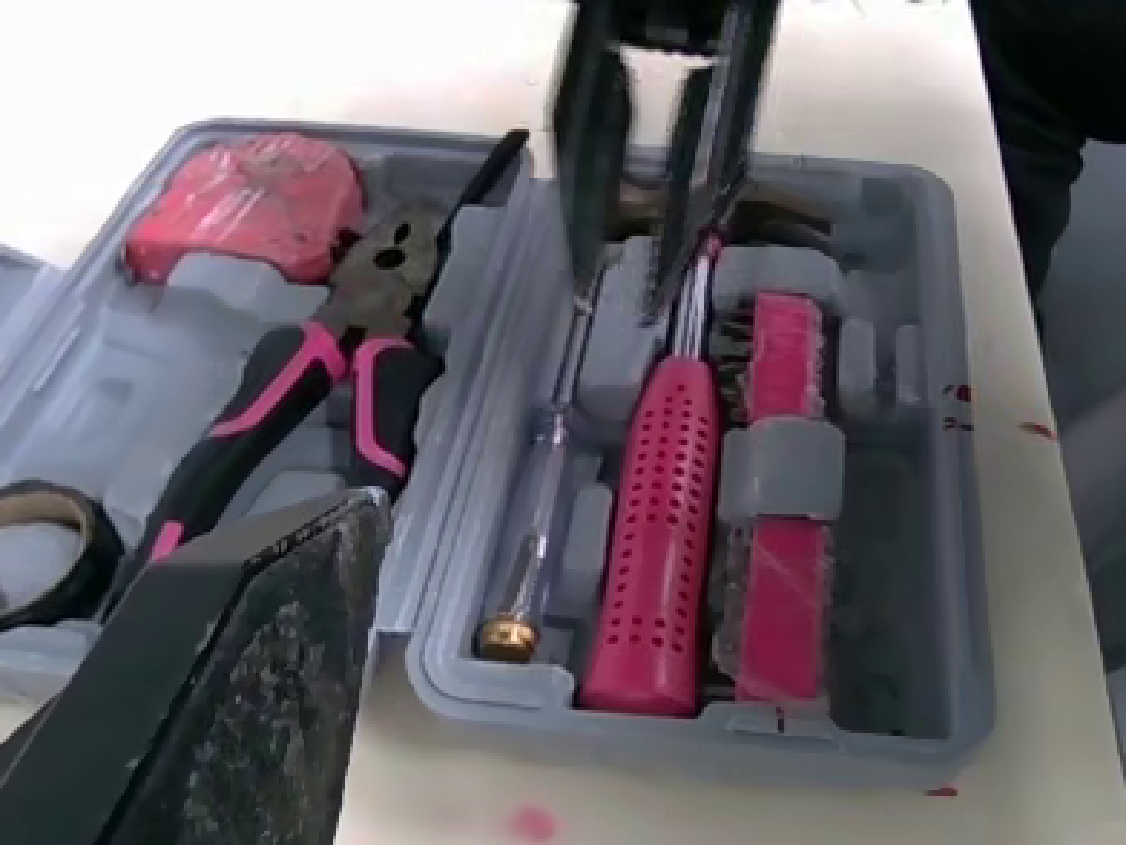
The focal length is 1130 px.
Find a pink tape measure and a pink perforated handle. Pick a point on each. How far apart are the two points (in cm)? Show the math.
Pink tape measure: at (242, 202), depth ~ 32.8 cm
Pink perforated handle: at (662, 527), depth ~ 24.8 cm
Difference across the image ~ 15.3 cm
Depth difference = 32.8 - 24.8 = 8.0 cm
Distance = sqrt(difference across the image**2 + depth difference**2) = sqrt(15.3**2 + 8.0**2) = 17.3 cm
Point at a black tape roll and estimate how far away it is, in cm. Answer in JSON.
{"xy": [15, 559], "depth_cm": 24.5}
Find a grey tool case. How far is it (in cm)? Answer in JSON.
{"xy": [912, 498], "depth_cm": 26.7}
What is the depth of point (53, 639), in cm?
23.4
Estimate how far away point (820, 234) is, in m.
0.33
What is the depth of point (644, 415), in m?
0.27
